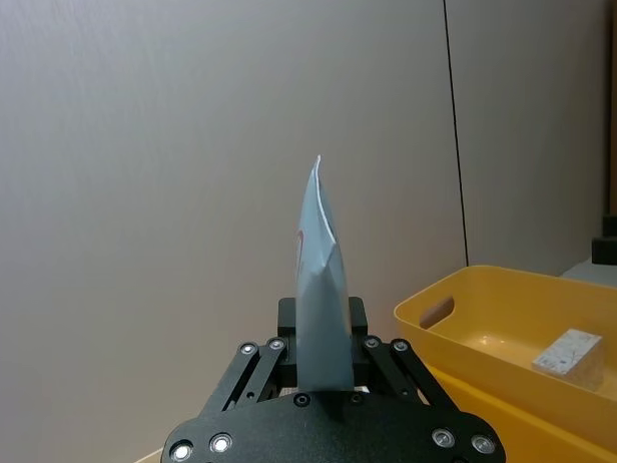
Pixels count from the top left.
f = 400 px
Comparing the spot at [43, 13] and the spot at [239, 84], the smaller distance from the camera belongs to the spot at [43, 13].
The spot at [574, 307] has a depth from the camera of 0.506 m.
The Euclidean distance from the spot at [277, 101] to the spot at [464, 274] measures 0.382 m.
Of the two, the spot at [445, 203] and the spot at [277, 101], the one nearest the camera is the spot at [277, 101].
